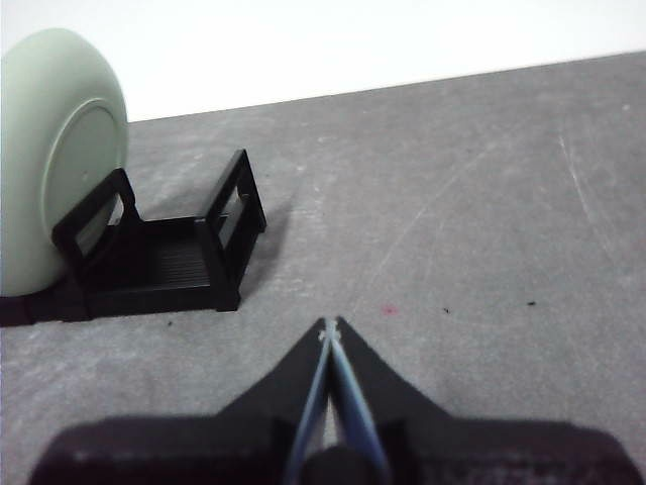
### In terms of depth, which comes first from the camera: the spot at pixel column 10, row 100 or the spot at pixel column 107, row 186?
The spot at pixel column 10, row 100

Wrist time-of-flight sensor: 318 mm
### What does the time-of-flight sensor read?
318 mm

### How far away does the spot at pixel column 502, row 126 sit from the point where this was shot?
53.6 cm

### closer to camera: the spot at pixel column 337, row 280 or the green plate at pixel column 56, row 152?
The green plate at pixel column 56, row 152

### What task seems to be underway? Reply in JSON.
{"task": "placing a plate in a rack or taking it out"}

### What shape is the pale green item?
It is round, like a shallow disc.

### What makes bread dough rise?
Yeast

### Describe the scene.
A black rack stands on a scuffed grey surface, with a pale green plate held upright in it at the left. The dark gripper's jaws reach in from the bottom of the view, and the background is plain white. A few small dark specks and a reddish spot mark the surface.

